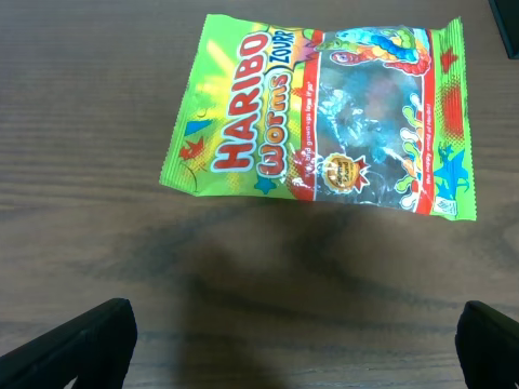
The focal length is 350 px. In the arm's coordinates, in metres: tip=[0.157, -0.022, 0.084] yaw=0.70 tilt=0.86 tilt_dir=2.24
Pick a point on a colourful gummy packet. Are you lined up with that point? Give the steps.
Colourful gummy packet: at (323, 118)
Where the gripper would land, going straight down: (284, 332)
Gap right in the picture ≈ 0.020 m
Gap up in the picture ≈ 0.117 m
Picture right, in the arm's axes = (cos(yaw), sin(yaw)) = (cos(0.70), sin(0.70)) = (0.765, 0.644)
Picture up, in the arm's axes = (-sin(yaw), cos(yaw)) = (-0.644, 0.765)
Move = gap right * picture right + gap up * picture up = 0.020 * (0.765, 0.644) + 0.117 * (-0.644, 0.765) = (-0.060, 0.102) m
Target = tip + move = (0.157, -0.022) + (-0.060, 0.102) = (0.097, 0.080) m
Length of the move = sqrt((-0.060)^2 + 0.102^2) = 0.118 m
Lined up (within 0.02 m)? 0.118 >= 0.02, so no
